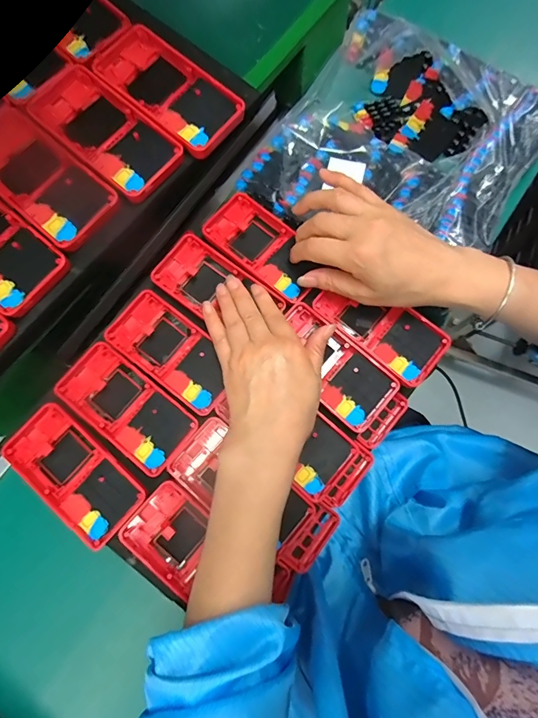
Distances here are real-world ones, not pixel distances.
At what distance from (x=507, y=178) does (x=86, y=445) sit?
515 millimetres

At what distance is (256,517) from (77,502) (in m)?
0.170

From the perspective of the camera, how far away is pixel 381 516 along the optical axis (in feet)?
1.335

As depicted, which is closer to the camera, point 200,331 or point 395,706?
point 395,706

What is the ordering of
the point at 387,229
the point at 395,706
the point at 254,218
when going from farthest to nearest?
the point at 254,218
the point at 387,229
the point at 395,706

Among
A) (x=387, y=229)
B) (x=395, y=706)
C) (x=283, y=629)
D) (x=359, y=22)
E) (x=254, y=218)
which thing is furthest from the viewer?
(x=359, y=22)

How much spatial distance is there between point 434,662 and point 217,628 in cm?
12.8

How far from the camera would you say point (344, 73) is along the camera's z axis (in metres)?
0.513

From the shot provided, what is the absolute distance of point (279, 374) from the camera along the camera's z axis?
295mm

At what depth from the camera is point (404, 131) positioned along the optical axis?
47.8 centimetres

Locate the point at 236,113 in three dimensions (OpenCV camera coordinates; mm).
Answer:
(-27, -207, 322)

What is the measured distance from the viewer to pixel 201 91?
0.327 meters

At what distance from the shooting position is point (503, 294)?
32.1 centimetres

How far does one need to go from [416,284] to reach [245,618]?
0.897 feet

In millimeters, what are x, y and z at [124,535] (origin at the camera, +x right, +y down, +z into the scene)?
(-119, 145, 313)

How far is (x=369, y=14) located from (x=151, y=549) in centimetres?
66.2

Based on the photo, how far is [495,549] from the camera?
0.245m

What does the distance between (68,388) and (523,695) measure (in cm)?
37.4

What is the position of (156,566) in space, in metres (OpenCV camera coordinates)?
(-0.092, 0.170, 0.313)

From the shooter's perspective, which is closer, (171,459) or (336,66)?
(171,459)

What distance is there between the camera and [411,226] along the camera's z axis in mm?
320

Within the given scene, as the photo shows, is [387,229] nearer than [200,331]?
Yes

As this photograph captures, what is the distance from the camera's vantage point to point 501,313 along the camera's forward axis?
1.107 ft
